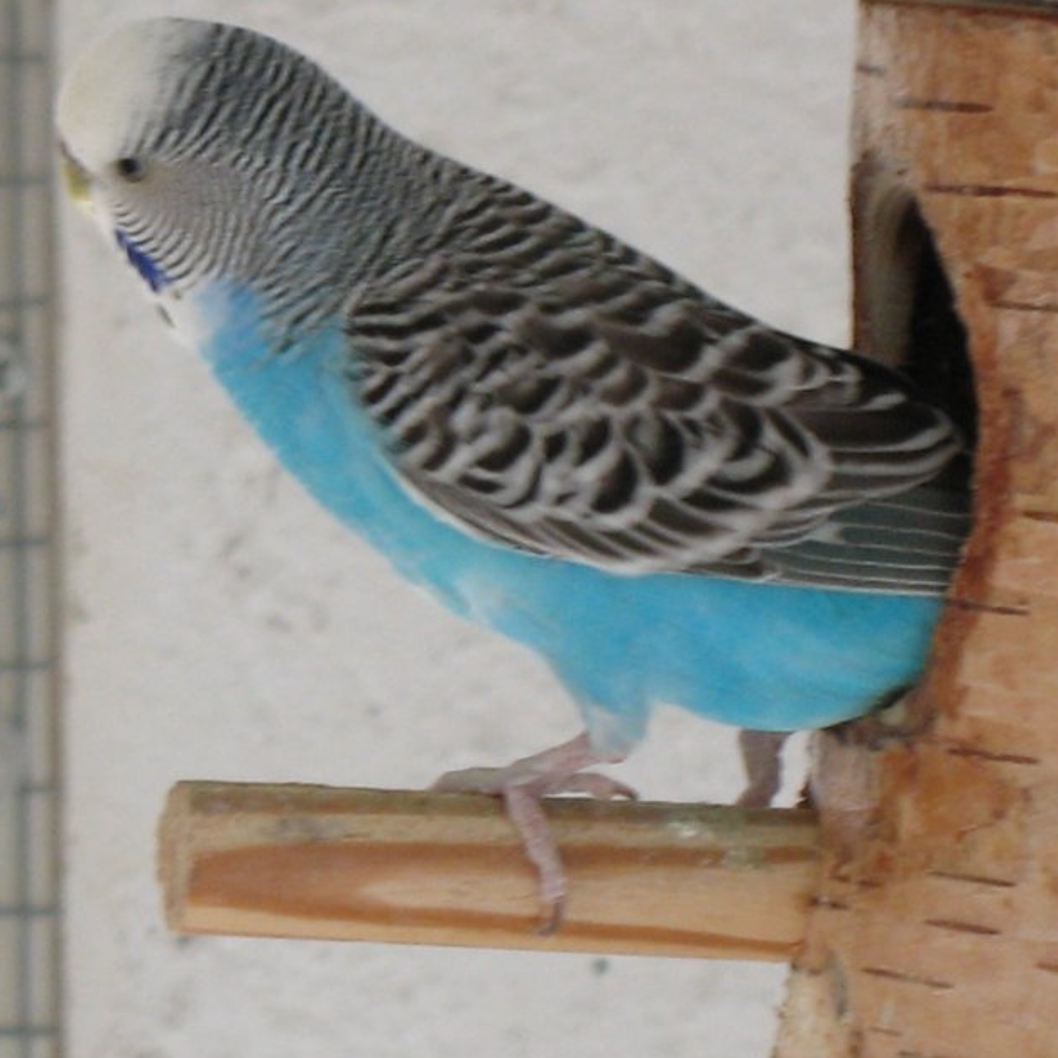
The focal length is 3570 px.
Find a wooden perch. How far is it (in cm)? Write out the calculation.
Pixel: (482, 867)
Edge pixels: (159, 856), (813, 886)
Apparent span = √((813 - 159)² + (886 - 856)²) = 655 px
True span ≈ 6.8 cm
Distance = focal length × true span / apparent span = 3570 × 6.8 / 655 = 37.1 cm
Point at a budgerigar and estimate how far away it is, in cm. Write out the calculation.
Pixel: (526, 406)
Edge pixels: (71, 76), (906, 681)
Apparent span = √((906 - 71)² + (681 - 76)²) = 1031 px
True span ≈ 11.2 cm
Distance = focal length × true span / apparent span = 3570 × 11.2 / 1031 = 38.8 cm
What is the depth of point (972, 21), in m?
0.36
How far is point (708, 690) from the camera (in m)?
0.39
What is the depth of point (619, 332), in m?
0.39
